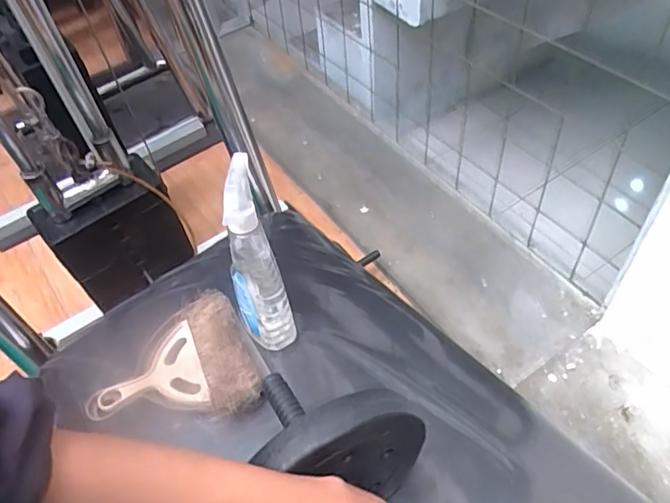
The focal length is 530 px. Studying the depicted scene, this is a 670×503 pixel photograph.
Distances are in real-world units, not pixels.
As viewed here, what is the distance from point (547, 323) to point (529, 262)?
0.18m

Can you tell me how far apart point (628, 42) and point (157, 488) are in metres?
1.94

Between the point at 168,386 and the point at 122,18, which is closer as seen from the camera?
the point at 168,386

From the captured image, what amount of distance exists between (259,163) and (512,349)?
0.84 m

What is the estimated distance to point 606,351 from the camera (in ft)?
3.92

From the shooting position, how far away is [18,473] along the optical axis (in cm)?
26.2

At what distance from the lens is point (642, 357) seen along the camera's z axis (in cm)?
117.6

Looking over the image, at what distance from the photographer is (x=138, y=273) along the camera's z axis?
1.02 metres

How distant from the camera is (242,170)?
0.56 meters

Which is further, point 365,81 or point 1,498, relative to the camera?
point 365,81

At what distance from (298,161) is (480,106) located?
0.87 metres

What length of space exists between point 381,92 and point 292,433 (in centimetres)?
163.0

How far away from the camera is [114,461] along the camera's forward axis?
306mm

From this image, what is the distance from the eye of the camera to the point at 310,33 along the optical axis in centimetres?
236.6

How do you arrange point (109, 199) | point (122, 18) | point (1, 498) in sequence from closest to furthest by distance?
point (1, 498) → point (109, 199) → point (122, 18)

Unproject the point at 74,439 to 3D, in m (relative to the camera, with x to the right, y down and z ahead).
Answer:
(-0.150, 0.108, 0.305)

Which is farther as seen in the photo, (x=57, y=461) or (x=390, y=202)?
(x=390, y=202)

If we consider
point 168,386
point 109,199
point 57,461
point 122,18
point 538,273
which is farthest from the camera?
point 122,18

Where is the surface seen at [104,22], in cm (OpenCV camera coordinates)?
(-110.5, -109.8, 254.8)

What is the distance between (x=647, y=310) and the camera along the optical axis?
1.16 metres

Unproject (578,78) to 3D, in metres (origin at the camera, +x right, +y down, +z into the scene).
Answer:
(0.993, -0.705, 2.159)

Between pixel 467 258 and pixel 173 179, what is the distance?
1.04 metres

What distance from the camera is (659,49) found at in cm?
171.3
